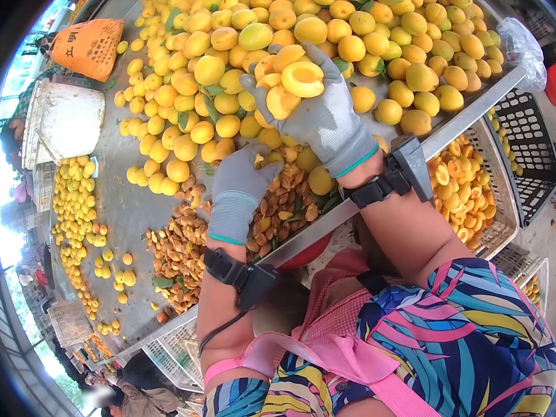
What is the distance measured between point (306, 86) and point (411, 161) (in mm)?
127

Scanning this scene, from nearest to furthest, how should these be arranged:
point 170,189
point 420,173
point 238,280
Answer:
1. point 420,173
2. point 238,280
3. point 170,189

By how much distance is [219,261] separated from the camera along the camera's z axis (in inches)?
9.93

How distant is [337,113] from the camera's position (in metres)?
0.197

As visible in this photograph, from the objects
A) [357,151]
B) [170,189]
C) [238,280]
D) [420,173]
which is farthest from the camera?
[170,189]

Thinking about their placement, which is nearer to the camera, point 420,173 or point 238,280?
point 420,173

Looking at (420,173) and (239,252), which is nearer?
(420,173)

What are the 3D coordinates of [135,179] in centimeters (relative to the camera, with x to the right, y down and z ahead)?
(-34.6, -7.2, 43.2)

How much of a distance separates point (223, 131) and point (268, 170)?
5.00 inches

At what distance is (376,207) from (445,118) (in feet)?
0.806

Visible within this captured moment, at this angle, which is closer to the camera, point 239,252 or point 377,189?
point 377,189

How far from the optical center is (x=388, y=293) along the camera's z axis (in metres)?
0.237

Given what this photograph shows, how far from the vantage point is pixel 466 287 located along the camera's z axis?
0.139 meters

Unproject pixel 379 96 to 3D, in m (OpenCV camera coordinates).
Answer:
(0.179, -0.208, 0.319)

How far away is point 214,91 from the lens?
0.309 m

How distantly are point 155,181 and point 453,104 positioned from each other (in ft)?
1.924

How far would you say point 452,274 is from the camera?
0.168 meters

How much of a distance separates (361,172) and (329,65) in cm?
12.4

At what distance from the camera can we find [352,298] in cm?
32.3

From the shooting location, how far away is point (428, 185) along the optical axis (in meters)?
0.177

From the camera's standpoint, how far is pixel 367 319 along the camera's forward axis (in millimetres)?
226

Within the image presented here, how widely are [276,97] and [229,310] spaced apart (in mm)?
267

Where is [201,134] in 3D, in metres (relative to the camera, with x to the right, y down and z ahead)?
(-0.143, -0.136, 0.361)
